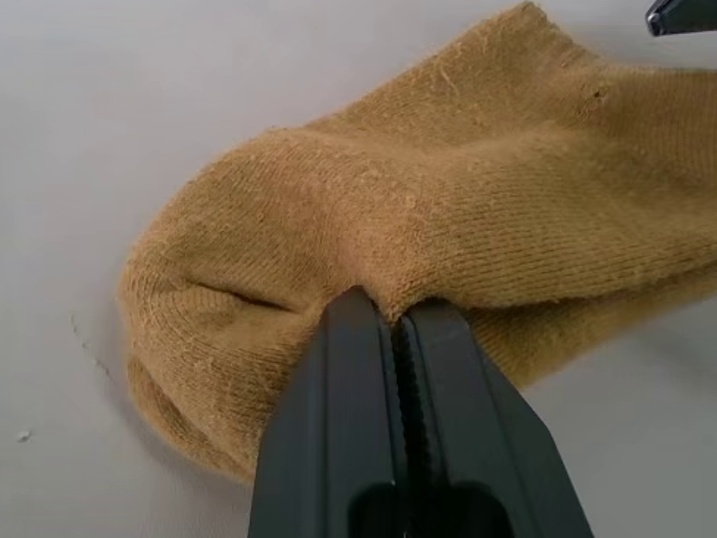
- Tell me if point (375, 418) is beyond 41mm from the camera. (Y/N)
- Y
- Find the distance between point (473, 40) and point (613, 143). A rough figure will do.
- 47mm
- Tell me the distance from the viewpoint to point (34, 325). A rough figure will do.
- 124mm
- Which one's further back, point (473, 40) or point (460, 146)?
- point (473, 40)
- Where along the depth axis is point (572, 61), counting from the camera? A rough figure will do.
- 163mm
- How far is point (613, 143) from where the picture was taken? A rough figure will do.
- 144mm
- Less than 200mm between the lens and point (407, 221)? (Y/N)
- Y
